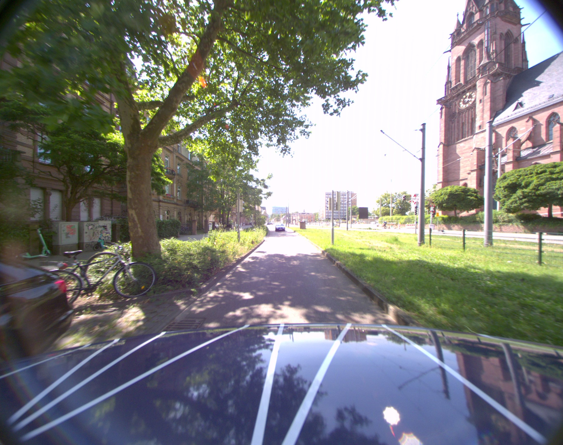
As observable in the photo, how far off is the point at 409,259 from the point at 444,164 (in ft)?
185

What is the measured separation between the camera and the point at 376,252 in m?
9.66

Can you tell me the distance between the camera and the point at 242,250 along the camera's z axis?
35.8ft

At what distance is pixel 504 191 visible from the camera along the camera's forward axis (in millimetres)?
24405

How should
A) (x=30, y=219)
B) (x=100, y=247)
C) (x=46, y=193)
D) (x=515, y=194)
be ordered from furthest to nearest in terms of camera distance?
(x=515, y=194) → (x=46, y=193) → (x=100, y=247) → (x=30, y=219)

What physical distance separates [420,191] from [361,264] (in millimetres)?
8129

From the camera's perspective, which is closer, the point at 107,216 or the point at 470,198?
the point at 107,216

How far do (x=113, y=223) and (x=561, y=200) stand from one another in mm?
39980

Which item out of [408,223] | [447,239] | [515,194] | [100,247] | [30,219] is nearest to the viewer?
[30,219]

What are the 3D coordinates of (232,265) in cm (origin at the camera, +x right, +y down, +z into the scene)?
(-182, 150, 726)

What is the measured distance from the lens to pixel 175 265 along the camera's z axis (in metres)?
5.03

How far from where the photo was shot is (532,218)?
23.8 metres

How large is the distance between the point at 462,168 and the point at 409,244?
49.4 meters

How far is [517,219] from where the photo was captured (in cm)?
2490

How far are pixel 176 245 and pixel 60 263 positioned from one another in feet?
11.0

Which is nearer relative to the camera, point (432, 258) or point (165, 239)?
point (432, 258)

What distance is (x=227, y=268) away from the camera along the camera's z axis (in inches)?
271

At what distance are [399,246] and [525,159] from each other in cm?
3952

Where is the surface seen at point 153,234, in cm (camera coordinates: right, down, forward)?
(-359, 26, 550)

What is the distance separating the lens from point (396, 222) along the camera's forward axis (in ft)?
163

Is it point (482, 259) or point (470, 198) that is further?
point (470, 198)

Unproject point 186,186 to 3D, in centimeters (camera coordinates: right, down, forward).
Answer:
(-1622, -646, 3347)

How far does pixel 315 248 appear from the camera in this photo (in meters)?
11.3
